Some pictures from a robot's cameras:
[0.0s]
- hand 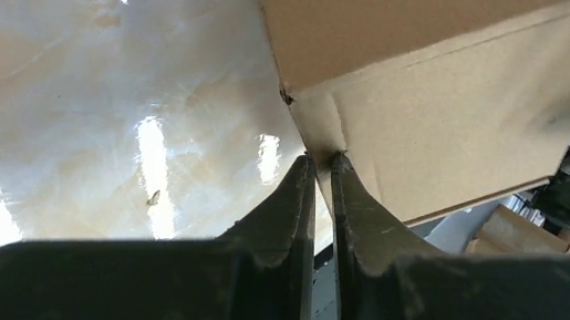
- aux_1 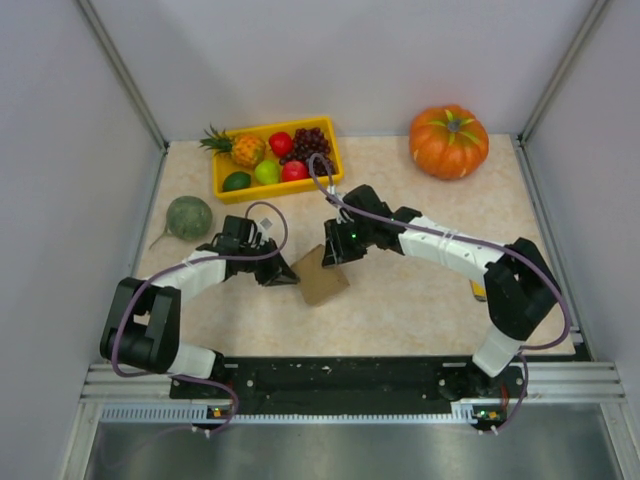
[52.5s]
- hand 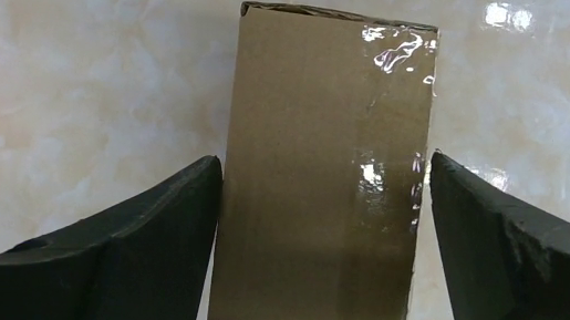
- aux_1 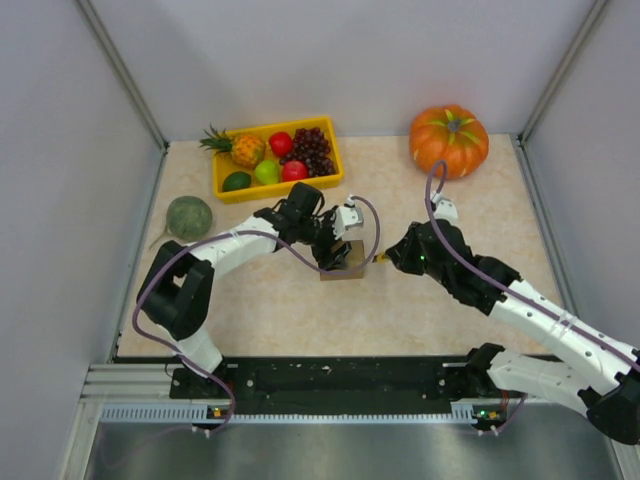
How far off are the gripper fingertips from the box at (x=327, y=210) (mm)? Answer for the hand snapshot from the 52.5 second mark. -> 23 mm
